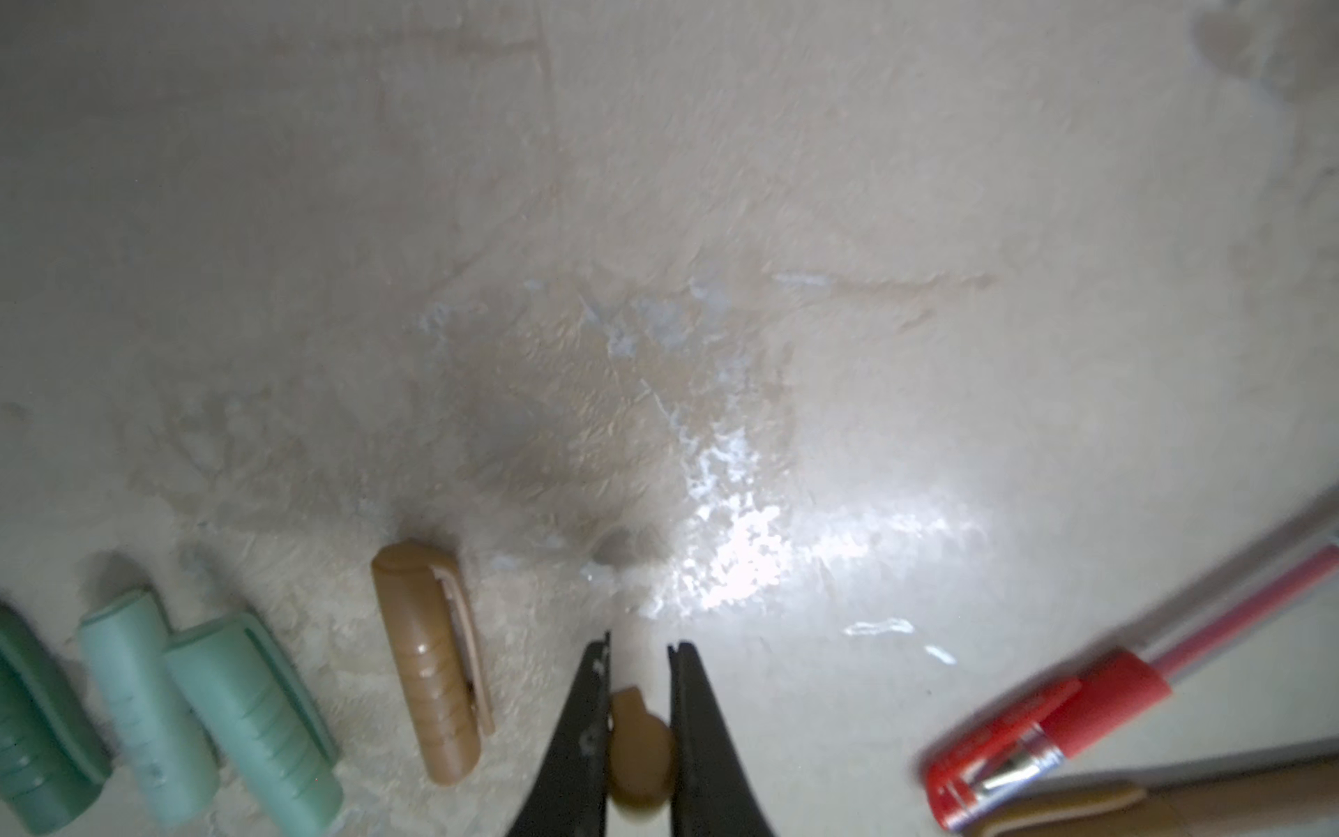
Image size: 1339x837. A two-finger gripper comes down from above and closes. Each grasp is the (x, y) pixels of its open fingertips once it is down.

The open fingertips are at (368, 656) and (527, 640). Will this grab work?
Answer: Yes

